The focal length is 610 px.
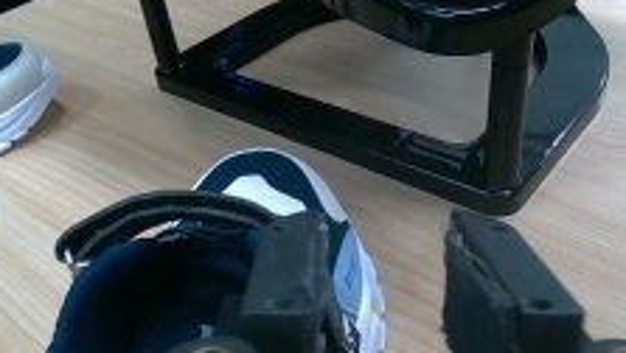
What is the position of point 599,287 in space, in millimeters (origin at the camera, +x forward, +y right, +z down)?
(250, 121, 47)

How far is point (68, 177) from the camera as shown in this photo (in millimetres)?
362

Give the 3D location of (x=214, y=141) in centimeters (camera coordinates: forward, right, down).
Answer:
(37.4, -5.9, -2.1)

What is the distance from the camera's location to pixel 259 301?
0.077 metres

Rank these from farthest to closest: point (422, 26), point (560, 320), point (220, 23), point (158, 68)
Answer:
point (220, 23), point (158, 68), point (422, 26), point (560, 320)

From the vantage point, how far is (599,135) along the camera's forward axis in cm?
33.3

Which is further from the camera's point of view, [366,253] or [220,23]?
[220,23]

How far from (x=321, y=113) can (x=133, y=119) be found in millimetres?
131

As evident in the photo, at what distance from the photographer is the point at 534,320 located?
2.80 inches

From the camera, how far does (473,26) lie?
23.6 centimetres

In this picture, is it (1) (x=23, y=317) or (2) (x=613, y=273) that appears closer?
(2) (x=613, y=273)

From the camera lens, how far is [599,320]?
236mm

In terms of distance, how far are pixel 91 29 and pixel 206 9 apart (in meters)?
0.099

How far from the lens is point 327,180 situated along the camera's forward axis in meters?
0.331

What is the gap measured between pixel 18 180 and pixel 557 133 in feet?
1.009

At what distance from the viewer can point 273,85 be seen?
0.419 metres

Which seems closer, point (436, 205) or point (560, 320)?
point (560, 320)

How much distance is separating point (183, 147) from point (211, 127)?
2.4 centimetres

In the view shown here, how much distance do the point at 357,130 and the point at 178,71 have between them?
0.150m

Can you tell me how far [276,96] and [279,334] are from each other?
1.041ft

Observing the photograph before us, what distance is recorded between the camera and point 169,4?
0.561 metres

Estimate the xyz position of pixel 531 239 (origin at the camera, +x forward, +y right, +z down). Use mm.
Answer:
(276, 101, 29)

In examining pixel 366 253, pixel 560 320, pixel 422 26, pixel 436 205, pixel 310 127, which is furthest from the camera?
pixel 310 127
